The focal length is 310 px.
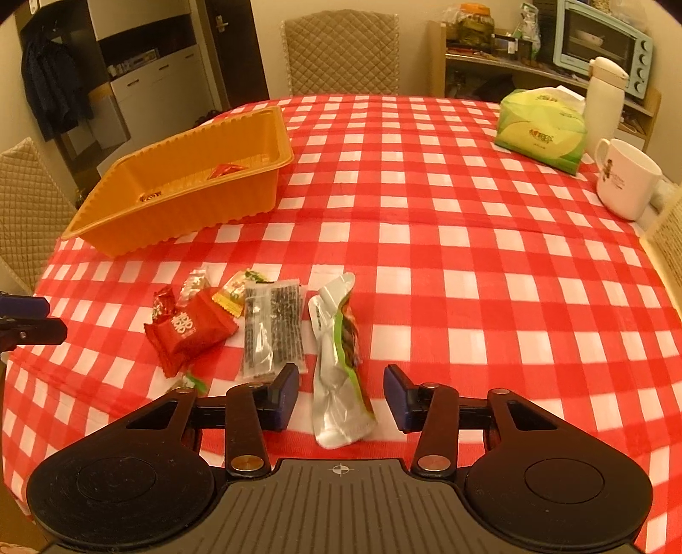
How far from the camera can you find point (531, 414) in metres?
0.073

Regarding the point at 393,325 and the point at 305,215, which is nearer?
the point at 393,325

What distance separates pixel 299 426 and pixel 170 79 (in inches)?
116.07

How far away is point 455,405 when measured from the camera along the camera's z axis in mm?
82

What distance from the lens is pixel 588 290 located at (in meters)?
0.227

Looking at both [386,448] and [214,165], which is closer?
[386,448]

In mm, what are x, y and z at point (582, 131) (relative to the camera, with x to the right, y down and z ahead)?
(323, -219, 291)

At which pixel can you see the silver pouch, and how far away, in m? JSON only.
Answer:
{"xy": [339, 362], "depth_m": 0.189}

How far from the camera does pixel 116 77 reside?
1466 millimetres

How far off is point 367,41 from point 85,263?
1.132 metres

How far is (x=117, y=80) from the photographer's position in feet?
4.717

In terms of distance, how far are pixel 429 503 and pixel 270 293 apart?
20.4cm

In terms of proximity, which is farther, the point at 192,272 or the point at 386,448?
the point at 192,272

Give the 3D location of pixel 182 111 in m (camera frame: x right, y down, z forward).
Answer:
(-1.393, -1.632, 2.244)

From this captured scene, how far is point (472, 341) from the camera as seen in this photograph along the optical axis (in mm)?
215

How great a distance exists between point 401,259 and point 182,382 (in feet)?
0.653

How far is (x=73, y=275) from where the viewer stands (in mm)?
315

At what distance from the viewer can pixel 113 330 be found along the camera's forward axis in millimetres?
253
